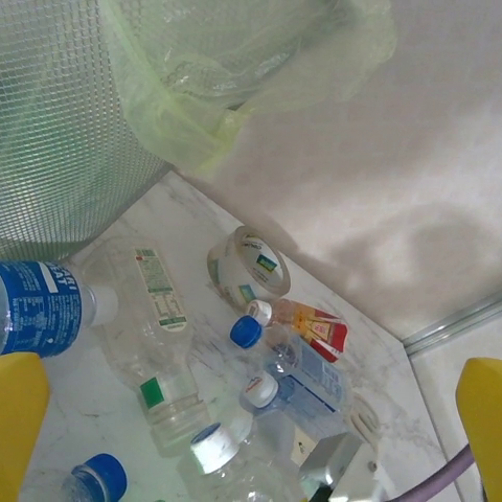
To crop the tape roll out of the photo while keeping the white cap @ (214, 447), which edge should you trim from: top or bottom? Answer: top
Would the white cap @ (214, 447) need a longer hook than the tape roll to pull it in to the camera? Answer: no
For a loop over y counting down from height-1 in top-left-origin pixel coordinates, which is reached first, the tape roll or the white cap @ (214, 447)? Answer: the white cap
